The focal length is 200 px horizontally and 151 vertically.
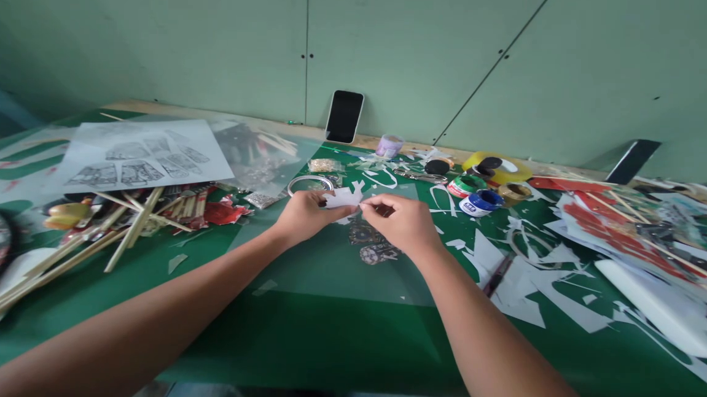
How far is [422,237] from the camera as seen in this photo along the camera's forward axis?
0.233 m

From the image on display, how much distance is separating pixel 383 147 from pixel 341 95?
0.635ft

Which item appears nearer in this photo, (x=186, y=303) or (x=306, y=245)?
(x=186, y=303)

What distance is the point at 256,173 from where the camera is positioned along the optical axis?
0.367m

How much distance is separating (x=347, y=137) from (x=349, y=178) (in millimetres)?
178

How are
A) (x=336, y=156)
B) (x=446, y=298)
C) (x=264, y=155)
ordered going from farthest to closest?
(x=336, y=156) > (x=264, y=155) > (x=446, y=298)

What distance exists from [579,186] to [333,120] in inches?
25.21

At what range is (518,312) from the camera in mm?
280

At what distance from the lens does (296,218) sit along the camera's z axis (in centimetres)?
24.1

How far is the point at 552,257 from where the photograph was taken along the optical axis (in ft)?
1.218

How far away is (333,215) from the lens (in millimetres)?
260

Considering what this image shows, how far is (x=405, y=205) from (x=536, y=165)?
69.0 centimetres

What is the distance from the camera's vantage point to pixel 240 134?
442 mm

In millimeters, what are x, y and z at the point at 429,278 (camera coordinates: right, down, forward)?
(85, 119, 232)

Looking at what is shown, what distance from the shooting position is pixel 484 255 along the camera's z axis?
34.5cm

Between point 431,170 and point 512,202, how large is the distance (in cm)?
19.2

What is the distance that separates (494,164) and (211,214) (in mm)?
570

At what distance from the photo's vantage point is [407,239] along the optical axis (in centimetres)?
23.8

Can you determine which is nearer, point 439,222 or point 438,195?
point 439,222

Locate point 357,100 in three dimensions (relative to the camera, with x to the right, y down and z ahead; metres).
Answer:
(0.008, -0.319, 0.483)

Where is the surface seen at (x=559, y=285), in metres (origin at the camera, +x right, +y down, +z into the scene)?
(0.319, 0.180, 0.335)

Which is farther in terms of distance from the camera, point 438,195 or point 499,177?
point 499,177

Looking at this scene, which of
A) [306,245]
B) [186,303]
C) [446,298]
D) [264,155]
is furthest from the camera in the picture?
[264,155]
